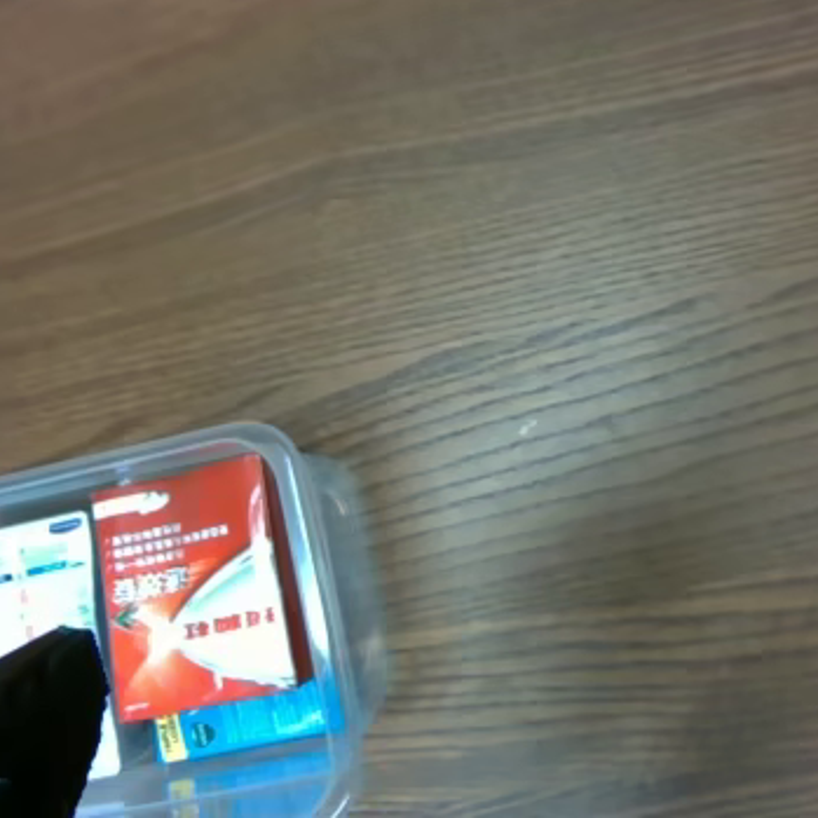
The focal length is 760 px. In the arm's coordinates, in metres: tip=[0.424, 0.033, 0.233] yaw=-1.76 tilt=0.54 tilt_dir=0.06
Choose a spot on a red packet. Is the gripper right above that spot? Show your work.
Red packet: pixel (205, 610)
Going straight down, the gripper lands at: (539, 524)
Gap right in the picture: about -0.119 m
Gap up in the picture: about -0.028 m
Picture right, in the arm's axes = (cos(yaw), sin(yaw)) = (cos(-1.76), sin(-1.76)) = (-0.188, -0.982)
Picture up, in the arm's axes = (-sin(yaw), cos(yaw)) = (0.982, -0.188)
Move = gap right * picture right + gap up * picture up = -0.119 * (-0.188, -0.982) + (-0.028) * (0.982, -0.188) = (-0.005, 0.122) m
Goal = tip + move = (0.424, 0.033) + (-0.005, 0.122) = (0.419, 0.155) m
Distance to move = sqrt((-0.005)^2 + 0.122^2) = 0.122 m
Lined up (within 0.02 m)? 0.122 >= 0.02, so no
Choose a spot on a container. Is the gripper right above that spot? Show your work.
Container: pixel (291, 779)
Going straight down, the gripper lands at: (539, 524)
Gap right in the picture: about -0.094 m
Gap up in the picture: about -0.097 m
Picture right, in the arm's axes = (cos(yaw), sin(yaw)) = (cos(-1.76), sin(-1.76)) = (-0.188, -0.982)
Picture up, in the arm's axes = (-sin(yaw), cos(yaw)) = (0.982, -0.188)
Move = gap right * picture right + gap up * picture up = -0.094 * (-0.188, -0.982) + (-0.097) * (0.982, -0.188) = (-0.078, 0.111) m
Goal = tip + move = (0.424, 0.033) + (-0.078, 0.111) = (0.346, 0.144) m
Distance to move = sqrt((-0.078)^2 + 0.111^2) = 0.136 m
Lined up (within 0.02 m)? 0.136 >= 0.02, so no
